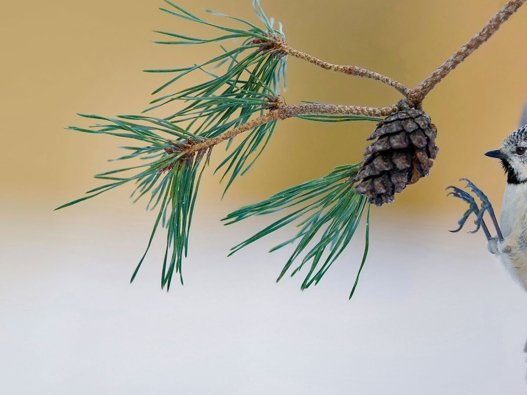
Give the depth of the pine cone at 397,155 relative to the camera. Use centimeters. Answer in JSON.
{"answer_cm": 32.8}
Tell me how much more distant the surface at 250,148 is than the surface at 380,178. Use centimeters. Answer in JSON.
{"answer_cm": 5.4}
What is the distance between the pine cone at 397,155 and the surface at 380,178, measured point to point, in centimeters? Answer in JSON.
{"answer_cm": 1.1}
Tell me how far into the scene the surface at 269,41 sits, measured from the camera. Use centimeters. Answer in JSON.
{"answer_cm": 37.0}
